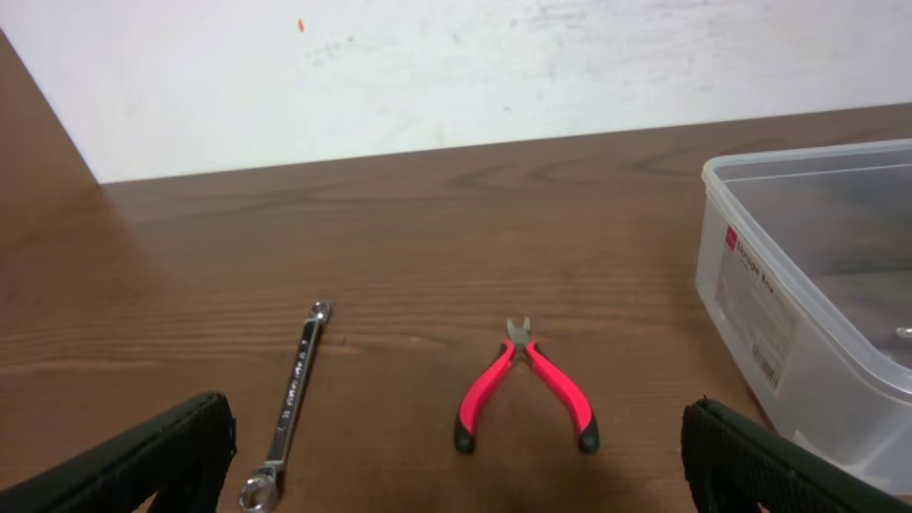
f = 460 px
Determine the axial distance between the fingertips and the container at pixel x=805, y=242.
Around 236 mm forward.
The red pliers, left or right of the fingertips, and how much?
Looks like 39 mm to the right.
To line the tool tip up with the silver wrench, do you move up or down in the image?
The gripper should go down.
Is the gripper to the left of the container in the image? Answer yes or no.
Yes
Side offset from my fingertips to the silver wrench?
Something like 108 mm to the left.
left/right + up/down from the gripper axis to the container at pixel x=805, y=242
Shift 254 mm to the right and 66 mm down.
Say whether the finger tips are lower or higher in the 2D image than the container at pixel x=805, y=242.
The finger tips are lower in the 2D image.
